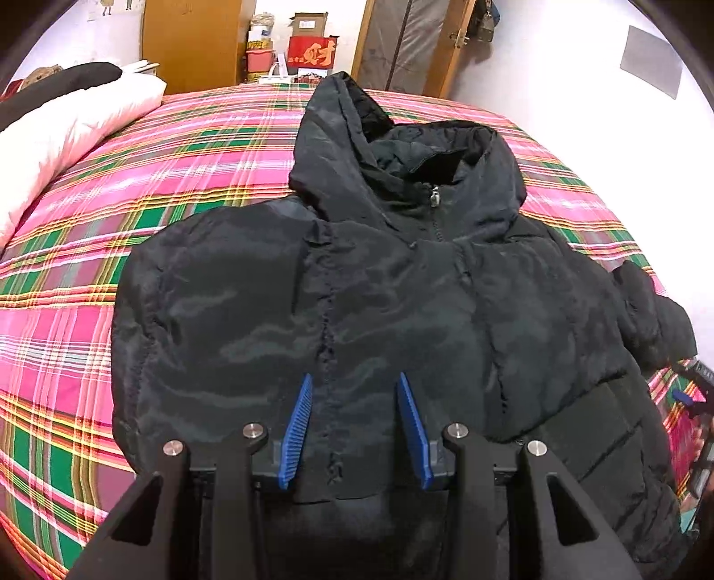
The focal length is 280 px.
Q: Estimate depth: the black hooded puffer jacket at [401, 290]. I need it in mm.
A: 149 millimetres
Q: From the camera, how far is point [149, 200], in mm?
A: 252 millimetres
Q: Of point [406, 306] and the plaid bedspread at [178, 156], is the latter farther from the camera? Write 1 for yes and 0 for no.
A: 1
